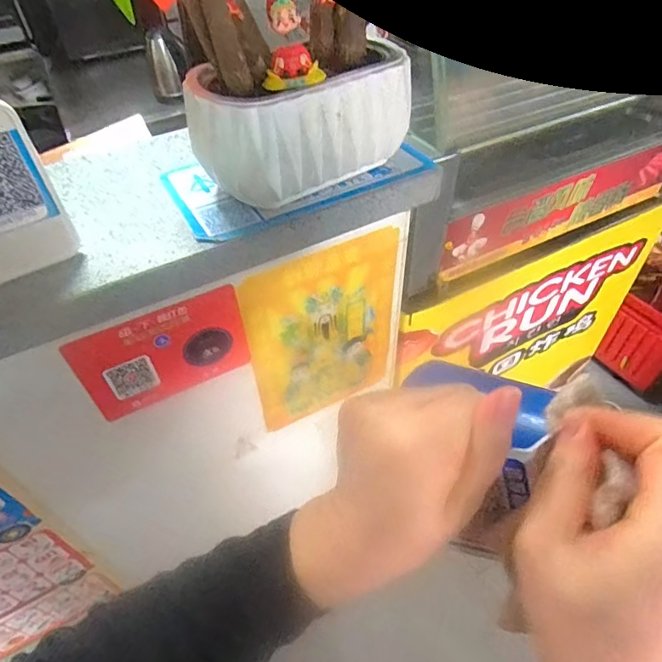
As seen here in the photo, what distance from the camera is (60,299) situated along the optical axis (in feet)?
1.163

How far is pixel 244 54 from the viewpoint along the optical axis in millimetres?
358

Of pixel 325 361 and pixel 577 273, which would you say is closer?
pixel 325 361

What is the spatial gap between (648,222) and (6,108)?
96.9 centimetres

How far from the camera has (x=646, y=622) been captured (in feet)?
0.546

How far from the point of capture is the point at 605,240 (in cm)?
83.5

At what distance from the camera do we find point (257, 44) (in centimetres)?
36.3

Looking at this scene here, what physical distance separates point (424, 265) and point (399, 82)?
27.6cm

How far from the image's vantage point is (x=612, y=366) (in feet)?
5.705

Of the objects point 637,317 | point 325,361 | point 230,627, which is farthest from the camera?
point 637,317

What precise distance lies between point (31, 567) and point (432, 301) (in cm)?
62.4

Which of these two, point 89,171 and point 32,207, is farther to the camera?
point 89,171

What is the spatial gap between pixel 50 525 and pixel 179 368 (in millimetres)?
264

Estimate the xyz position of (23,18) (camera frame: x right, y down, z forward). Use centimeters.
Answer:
(-124.3, -126.4, 190.6)

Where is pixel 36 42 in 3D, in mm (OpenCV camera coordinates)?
(-1232, -1204, 1971)

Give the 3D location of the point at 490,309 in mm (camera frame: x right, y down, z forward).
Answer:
(257, -35, 759)

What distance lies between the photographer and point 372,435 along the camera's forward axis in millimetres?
221

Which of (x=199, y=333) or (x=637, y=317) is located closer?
(x=199, y=333)

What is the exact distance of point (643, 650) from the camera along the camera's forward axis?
171 mm

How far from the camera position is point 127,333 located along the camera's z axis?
0.428 meters

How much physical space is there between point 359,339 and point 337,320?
6.0 cm

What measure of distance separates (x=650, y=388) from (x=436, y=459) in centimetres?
183.5

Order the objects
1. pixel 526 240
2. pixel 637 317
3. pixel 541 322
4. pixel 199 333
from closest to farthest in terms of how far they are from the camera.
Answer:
pixel 199 333, pixel 526 240, pixel 541 322, pixel 637 317
